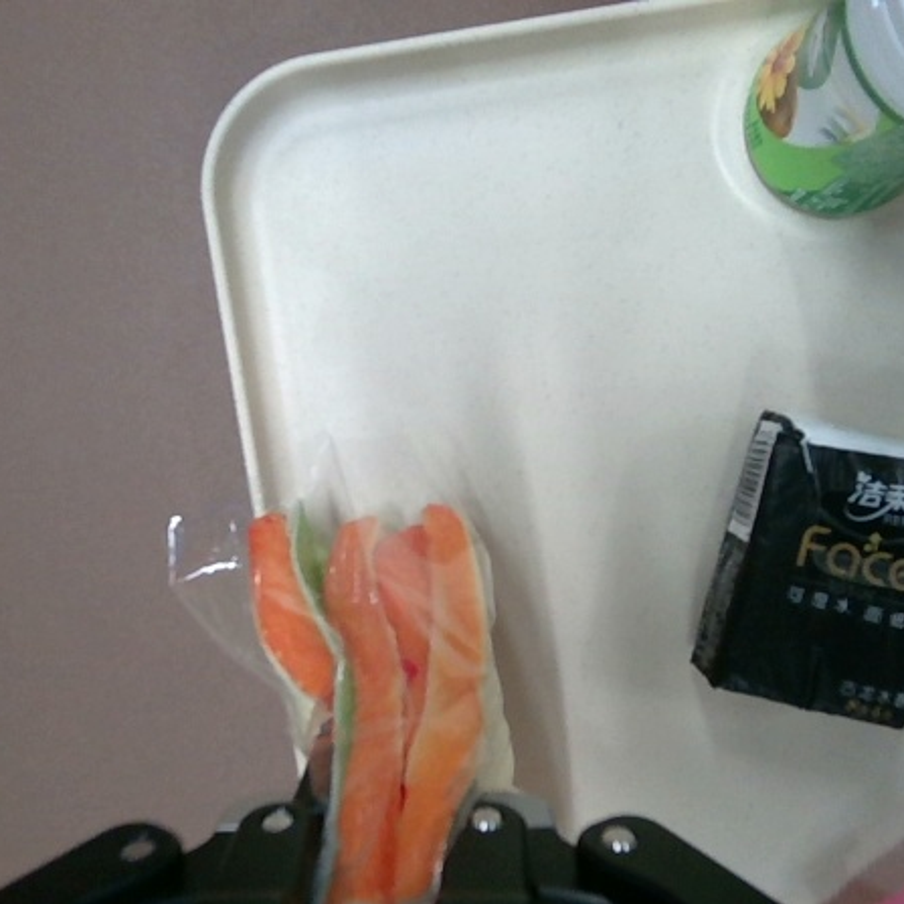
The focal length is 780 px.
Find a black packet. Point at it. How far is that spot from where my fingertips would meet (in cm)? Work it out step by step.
Where the fingertips would meet: at (402, 754), depth ≈ 15.5 cm
Black packet: at (850, 520), depth ≈ 18.8 cm
Ahead = object depth - fingertip depth = 18.8 - 15.5 = 3.3 cm
Right of the fingertips ≈ 10.7 cm
Down from the fingertips ≈ -4.5 cm
Distance = √(ahead² + right² + down²) = √(3.3² + 10.7² + (-4.5)²) = 12.1 cm
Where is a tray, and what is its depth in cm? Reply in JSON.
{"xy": [508, 263], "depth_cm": 21.4}
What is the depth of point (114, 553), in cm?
22.9
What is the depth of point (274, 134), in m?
0.212
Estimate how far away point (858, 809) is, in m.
0.226
